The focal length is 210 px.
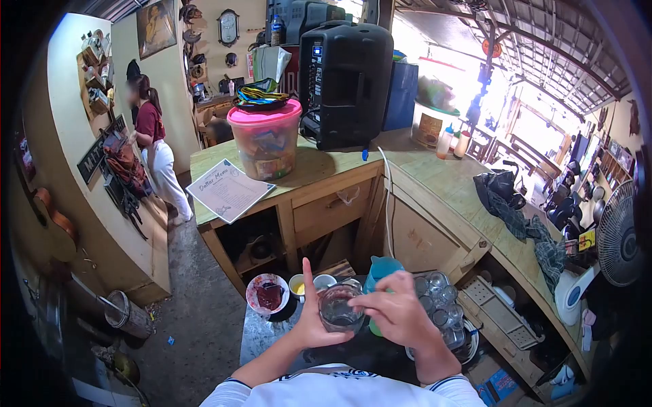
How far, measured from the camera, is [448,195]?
2.381 ft

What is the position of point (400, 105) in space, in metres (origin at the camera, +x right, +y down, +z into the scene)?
(0.437, -0.575, 1.160)

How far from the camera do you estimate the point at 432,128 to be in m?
0.913

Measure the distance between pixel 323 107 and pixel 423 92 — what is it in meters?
0.528

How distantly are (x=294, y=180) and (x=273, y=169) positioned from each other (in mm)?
88

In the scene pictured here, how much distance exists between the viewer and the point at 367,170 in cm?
90.3

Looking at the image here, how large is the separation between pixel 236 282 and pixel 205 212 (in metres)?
0.389

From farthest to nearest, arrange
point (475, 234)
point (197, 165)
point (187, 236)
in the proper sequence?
point (187, 236) > point (197, 165) > point (475, 234)

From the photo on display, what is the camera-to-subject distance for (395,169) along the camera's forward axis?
851 mm

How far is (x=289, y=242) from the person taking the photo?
872mm

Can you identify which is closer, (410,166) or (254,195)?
(254,195)

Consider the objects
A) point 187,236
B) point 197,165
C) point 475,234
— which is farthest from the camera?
point 187,236

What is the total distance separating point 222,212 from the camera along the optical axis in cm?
59.8

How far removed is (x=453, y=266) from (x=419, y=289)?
23.3 cm

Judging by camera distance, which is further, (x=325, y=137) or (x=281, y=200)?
(x=325, y=137)

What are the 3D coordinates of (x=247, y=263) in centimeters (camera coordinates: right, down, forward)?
(-36.1, 28.2, 83.4)

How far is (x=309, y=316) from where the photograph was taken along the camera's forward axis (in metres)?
0.311

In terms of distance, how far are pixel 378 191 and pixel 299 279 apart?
0.560 m

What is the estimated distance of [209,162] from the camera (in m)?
0.814

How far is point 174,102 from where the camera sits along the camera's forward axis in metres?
1.991

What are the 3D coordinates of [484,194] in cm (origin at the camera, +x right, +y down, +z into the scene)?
(64.6, -1.5, 70.6)

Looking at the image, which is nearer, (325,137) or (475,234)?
(475,234)

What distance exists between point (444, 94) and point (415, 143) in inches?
12.52
